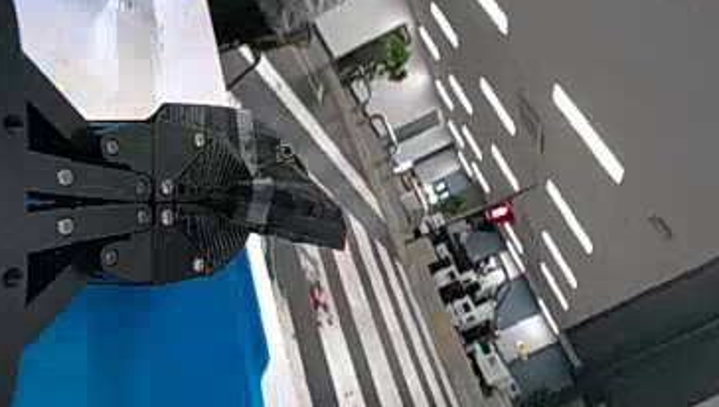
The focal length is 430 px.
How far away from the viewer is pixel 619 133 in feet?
12.163

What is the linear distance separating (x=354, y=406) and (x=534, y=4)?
3952mm

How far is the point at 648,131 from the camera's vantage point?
324.6 centimetres

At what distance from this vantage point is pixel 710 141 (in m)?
2.634

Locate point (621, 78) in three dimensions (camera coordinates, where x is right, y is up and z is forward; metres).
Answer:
(2.091, 1.004, 3.275)

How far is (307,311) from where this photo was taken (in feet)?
8.430

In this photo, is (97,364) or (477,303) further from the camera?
(477,303)

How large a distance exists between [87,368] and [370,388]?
2903 millimetres

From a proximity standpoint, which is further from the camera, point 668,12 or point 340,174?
point 340,174

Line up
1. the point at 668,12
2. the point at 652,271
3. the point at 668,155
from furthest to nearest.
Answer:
the point at 652,271 > the point at 668,155 > the point at 668,12

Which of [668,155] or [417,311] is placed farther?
[417,311]

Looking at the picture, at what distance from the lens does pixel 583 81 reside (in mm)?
3882

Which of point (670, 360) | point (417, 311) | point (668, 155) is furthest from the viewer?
point (417, 311)

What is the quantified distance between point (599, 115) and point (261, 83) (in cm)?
316.3

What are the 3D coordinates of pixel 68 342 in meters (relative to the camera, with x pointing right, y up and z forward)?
(-0.162, -0.078, 0.249)

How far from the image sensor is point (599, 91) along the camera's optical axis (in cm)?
369.8

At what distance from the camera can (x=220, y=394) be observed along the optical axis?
0.272 meters

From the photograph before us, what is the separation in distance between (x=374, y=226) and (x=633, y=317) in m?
4.731

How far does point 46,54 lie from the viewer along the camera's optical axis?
342 millimetres

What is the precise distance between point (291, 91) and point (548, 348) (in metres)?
8.292

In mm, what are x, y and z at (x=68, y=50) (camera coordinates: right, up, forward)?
(-242, 128, 369)

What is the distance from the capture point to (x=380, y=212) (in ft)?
23.272

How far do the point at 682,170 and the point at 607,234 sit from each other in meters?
2.143
